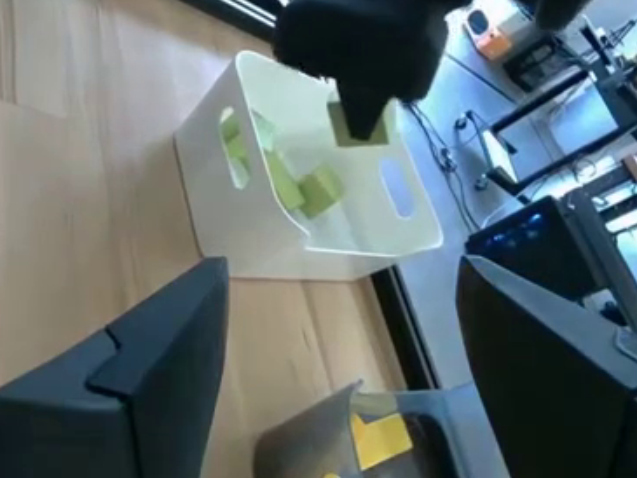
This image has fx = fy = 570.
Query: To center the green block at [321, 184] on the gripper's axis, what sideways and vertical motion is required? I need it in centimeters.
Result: 1.1 cm right; 11.2 cm down
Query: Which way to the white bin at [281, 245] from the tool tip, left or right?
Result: left
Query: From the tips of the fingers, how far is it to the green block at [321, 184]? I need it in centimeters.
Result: 36.7 cm
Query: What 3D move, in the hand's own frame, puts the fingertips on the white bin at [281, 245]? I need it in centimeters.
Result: 1.9 cm left; 10.3 cm down; 21.9 cm forward
